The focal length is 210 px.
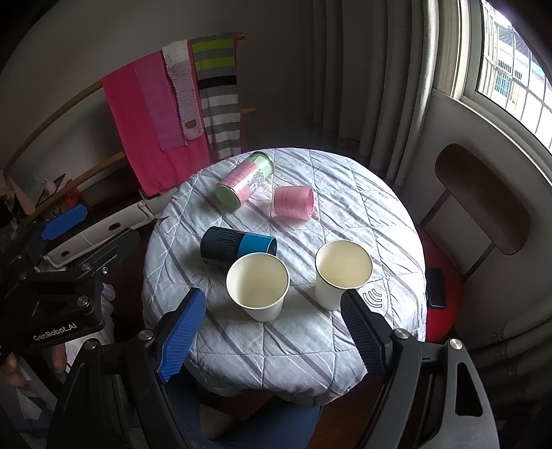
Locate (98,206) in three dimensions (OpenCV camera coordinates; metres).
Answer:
(-1.137, -0.202, 1.037)

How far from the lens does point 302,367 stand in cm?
24.2

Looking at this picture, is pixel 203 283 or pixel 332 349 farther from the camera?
pixel 203 283

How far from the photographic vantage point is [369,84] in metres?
0.678

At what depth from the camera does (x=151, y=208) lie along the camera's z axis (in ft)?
3.923

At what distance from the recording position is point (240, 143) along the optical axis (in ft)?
3.711

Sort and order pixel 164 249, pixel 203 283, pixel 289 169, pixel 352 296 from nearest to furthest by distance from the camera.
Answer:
pixel 352 296, pixel 203 283, pixel 164 249, pixel 289 169

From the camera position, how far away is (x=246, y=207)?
0.427m

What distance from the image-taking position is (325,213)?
404mm

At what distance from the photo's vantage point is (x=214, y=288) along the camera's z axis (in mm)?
324

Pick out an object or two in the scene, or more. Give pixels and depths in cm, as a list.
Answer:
- pink label [246, 180]: 39.9 cm
- pink cup [293, 202]: 36.4 cm
- red seat [445, 276]: 56.6 cm

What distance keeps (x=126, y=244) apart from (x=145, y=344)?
0.246ft

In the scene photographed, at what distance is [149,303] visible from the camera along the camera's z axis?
0.313m

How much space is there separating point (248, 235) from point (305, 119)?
1.320 m

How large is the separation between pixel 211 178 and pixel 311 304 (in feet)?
1.235

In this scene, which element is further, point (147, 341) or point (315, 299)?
point (315, 299)

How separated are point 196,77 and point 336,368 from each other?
1.189m

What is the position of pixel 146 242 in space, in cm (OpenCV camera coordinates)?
(-86.9, 4.1, 129.2)
